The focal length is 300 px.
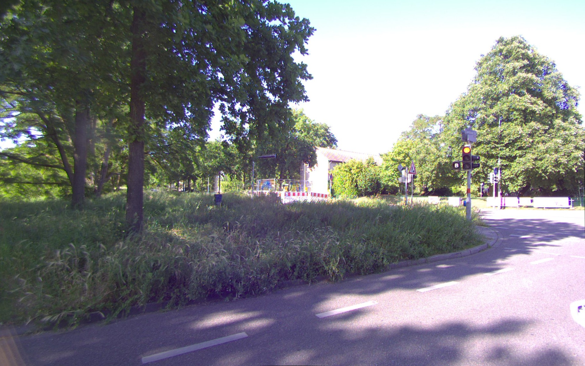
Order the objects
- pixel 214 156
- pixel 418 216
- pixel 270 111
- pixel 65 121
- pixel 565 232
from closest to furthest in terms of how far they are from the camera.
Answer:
pixel 270 111 → pixel 418 216 → pixel 565 232 → pixel 65 121 → pixel 214 156

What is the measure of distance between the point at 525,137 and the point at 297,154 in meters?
20.8

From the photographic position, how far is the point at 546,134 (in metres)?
26.4

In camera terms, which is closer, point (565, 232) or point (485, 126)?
point (565, 232)

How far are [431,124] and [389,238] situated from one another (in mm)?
52511

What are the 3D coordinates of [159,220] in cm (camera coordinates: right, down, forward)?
(-356, 89, 790)

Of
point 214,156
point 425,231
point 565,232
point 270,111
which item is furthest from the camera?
point 214,156

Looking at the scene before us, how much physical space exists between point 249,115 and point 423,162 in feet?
98.1

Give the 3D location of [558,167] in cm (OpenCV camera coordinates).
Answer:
(2151, -135, 2450)

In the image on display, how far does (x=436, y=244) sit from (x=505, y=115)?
29810 mm

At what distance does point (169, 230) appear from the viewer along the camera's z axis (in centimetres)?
630

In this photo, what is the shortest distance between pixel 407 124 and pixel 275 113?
191 ft

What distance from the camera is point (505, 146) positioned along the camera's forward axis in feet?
93.2

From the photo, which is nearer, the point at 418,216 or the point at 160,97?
the point at 160,97

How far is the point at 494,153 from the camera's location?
29.1 meters

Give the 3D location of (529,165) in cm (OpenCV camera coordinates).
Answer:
(1993, -160, 2551)

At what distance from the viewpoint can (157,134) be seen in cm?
3101

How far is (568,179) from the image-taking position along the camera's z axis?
86.7 ft

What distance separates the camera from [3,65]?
3.22 m

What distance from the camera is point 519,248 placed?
7858 mm

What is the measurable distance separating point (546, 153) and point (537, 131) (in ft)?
16.5

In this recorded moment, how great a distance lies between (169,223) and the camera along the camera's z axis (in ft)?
23.7

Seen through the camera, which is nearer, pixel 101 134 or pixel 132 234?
pixel 132 234
